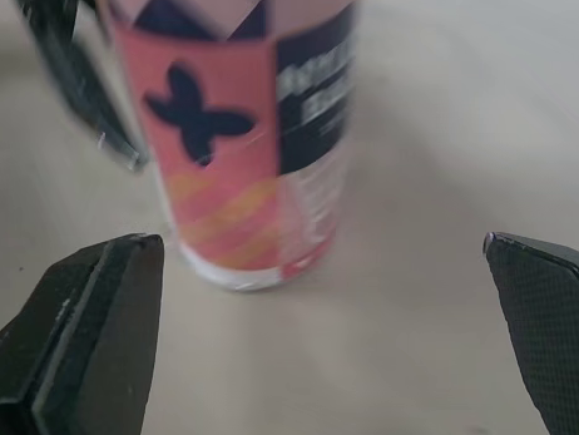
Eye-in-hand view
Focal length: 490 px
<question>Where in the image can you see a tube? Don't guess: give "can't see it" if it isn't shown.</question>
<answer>243,88</answer>
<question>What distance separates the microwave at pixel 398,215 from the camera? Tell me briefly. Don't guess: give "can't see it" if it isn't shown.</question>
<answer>can't see it</answer>
